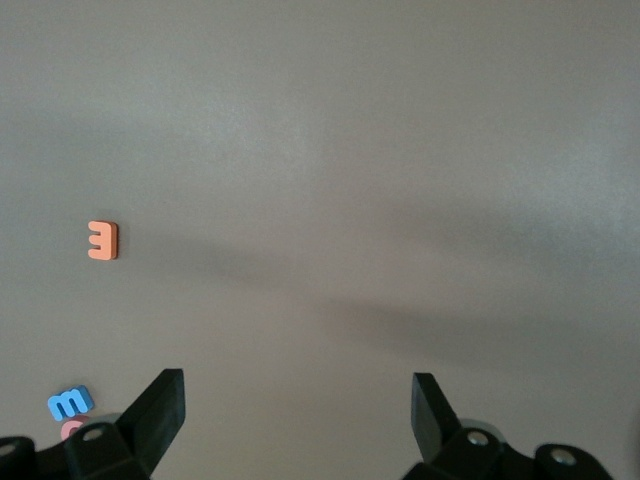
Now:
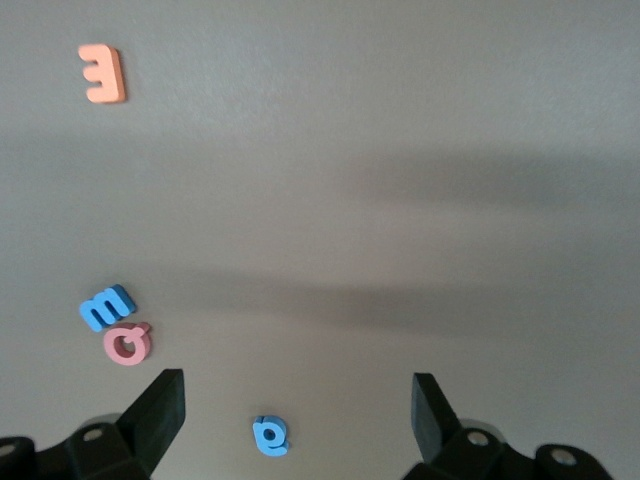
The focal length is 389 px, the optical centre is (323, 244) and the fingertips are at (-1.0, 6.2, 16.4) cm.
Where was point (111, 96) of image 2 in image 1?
[105, 255]
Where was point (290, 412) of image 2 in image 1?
out of view
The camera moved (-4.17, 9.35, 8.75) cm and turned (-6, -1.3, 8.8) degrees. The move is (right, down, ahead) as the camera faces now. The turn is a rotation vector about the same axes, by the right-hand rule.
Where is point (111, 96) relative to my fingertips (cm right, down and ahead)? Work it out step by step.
Match in image 1: (105, 255)
Lens distortion: small
Without the rotation = (105, 255) rotated by (6, 1.3, -8.8) degrees = (118, 247)
Disparity in y = 247 - 96 = 151 px
Pixels from centre = 247 - 244 = 3 px
Depth = (focal length × move down - pixels from centre × move ahead) / disparity = (389 × 9.35 - 3 × 8.75) / 151 = (3637.15 - 26.25) / 151 = 3610.9 / 151 = 23.9 cm
Right of the camera ≈ -13.2 cm
Down from the camera ≈ -9.2 cm
Offset = (right, down, depth) - fingertips = (-13.2, -9.2, 23.9) - (-1.0, 6.2, 16.4) = (-12.2, -15.4, 7.5) cm
Between the fingers? no
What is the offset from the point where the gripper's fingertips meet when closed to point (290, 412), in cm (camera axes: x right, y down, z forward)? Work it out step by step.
Match in image 1: out of view, so can't triangulate
Depth ≈ 29.8 cm
Right of the camera = (x - centre x) × depth / focal length = (290 - 323) × 29.8 / 389 = -2.5 cm
Down from the camera = (y - centre y) × depth / focal length = (412 - 244) × 29.8 / 389 = 12.9 cm
Offset = (right, down, depth) - fingertips = (-2.5, 12.9, 29.8) - (-1.0, 6.2, 16.4) = (-1.5, 6.7, 13.4) cm
Between the fingers? no
